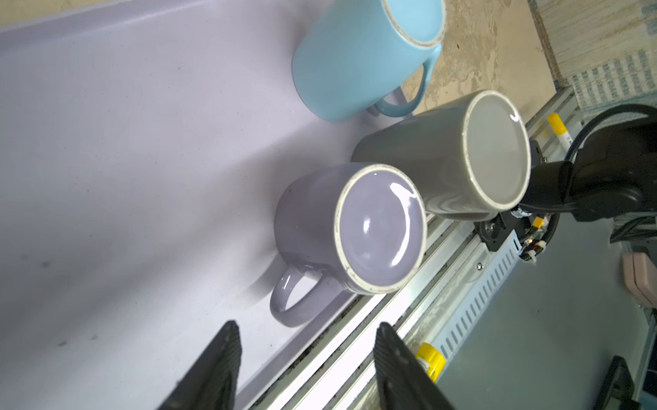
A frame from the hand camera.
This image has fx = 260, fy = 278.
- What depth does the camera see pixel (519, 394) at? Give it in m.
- Around 0.376 m.
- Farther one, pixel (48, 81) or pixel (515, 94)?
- Pixel (515, 94) is more distant.
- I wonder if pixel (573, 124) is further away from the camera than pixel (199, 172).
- Yes
